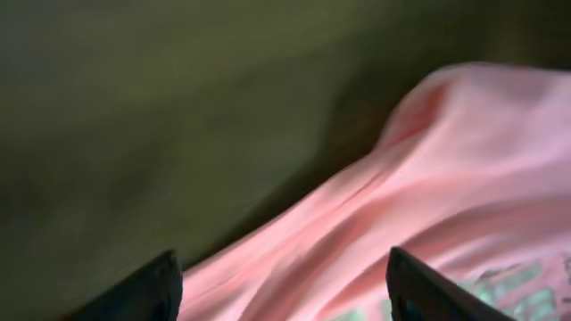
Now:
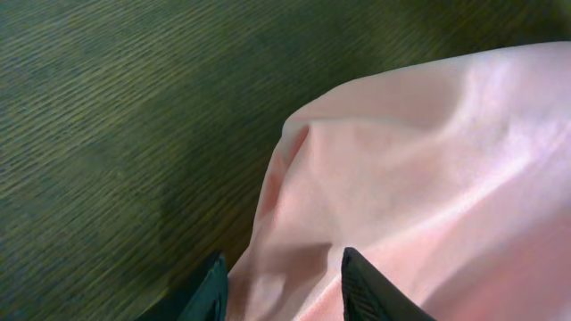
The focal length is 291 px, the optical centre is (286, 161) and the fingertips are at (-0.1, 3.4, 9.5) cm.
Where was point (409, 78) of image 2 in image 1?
[517, 77]
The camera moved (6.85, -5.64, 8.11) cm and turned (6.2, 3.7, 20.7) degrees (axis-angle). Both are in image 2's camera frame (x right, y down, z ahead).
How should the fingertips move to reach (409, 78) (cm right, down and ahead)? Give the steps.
In image 1: (517, 77)
Lens distortion: small, but the parallax is too slight for a reliable depth
Estimated depth ≈ 15.9 cm
Right of the camera = (x - centre x) * depth / focal length = (409 - 286) * 15.9 / 291 = 6.7 cm
Down from the camera = (y - centre y) * depth / focal length = (78 - 161) * 15.9 / 291 = -4.5 cm
From the fingertips = (right, down, depth) - fingertips = (6.7, -4.5, 15.9) - (-0.1, 3.4, 9.5) = (6.8, -7.9, 6.4) cm
Is that point where the fingertips would close? no
